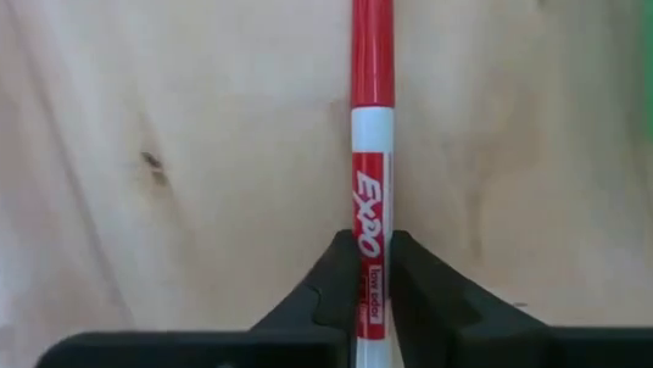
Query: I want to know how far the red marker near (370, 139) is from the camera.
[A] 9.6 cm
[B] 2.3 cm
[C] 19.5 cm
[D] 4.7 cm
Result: A
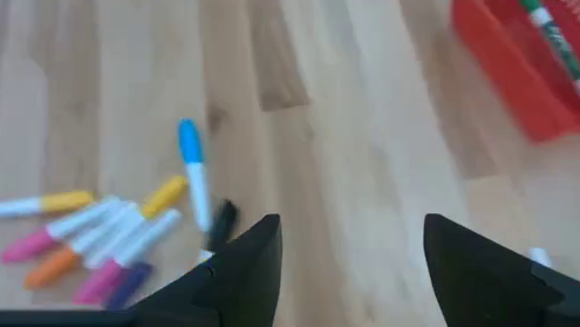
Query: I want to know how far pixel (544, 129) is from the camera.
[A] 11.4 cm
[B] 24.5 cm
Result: B
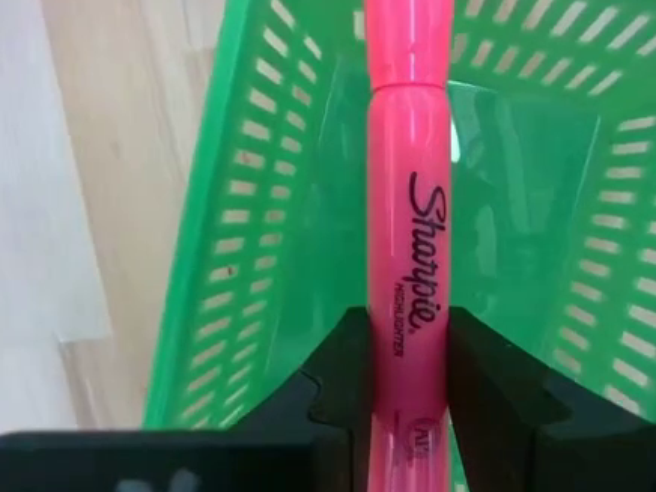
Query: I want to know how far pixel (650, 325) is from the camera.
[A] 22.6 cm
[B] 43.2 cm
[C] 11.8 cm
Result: C
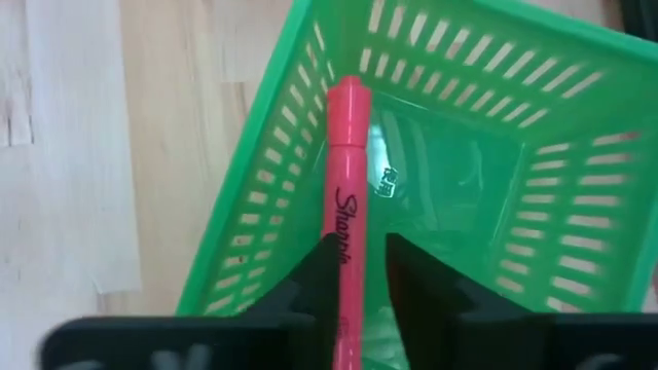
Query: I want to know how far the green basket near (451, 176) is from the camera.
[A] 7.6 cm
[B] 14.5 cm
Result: B
